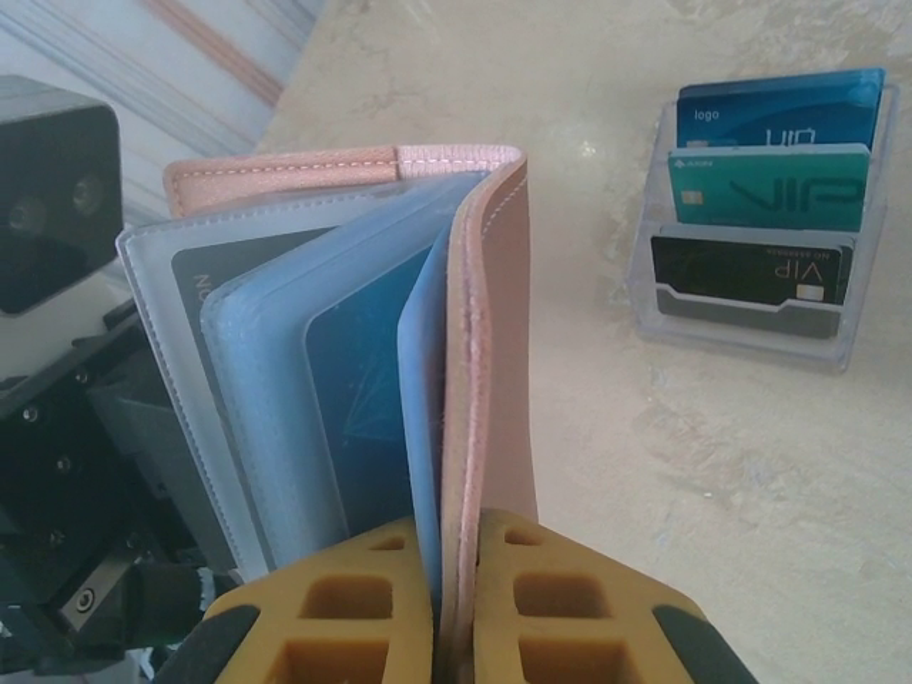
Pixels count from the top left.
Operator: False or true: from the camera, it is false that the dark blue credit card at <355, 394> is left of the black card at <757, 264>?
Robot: false
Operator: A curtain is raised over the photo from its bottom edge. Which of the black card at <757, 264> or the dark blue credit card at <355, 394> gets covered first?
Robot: the dark blue credit card
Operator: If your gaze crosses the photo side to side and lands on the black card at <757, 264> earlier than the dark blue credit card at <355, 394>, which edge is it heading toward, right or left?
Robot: left
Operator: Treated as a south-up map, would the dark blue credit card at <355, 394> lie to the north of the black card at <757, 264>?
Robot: yes
